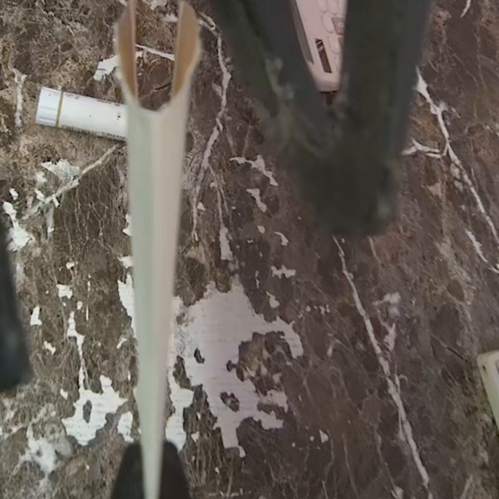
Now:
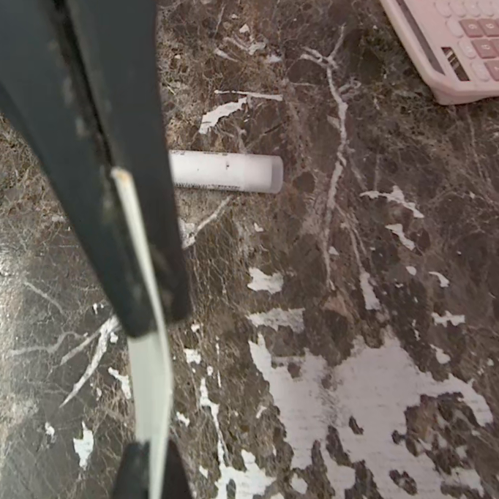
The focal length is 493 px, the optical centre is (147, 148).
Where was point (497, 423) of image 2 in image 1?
[306, 356]
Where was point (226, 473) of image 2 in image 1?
[84, 395]
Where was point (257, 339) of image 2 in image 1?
[125, 279]
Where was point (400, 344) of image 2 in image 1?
[243, 290]
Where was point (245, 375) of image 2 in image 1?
[111, 311]
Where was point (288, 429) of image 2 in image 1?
[143, 357]
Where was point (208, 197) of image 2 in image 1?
[96, 144]
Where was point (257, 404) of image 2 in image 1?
[119, 336]
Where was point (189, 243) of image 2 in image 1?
[72, 185]
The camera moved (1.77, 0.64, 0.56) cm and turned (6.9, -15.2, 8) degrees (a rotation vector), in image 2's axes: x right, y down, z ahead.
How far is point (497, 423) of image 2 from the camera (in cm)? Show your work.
In image 1: (306, 356)
Lens distortion: small, but non-square pixels can throw off triangulation
Estimated depth ≈ 28.7 cm
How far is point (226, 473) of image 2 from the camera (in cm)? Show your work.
In image 1: (84, 395)
Lens distortion: small, but non-square pixels can throw off triangulation
Estimated depth ≈ 27.6 cm
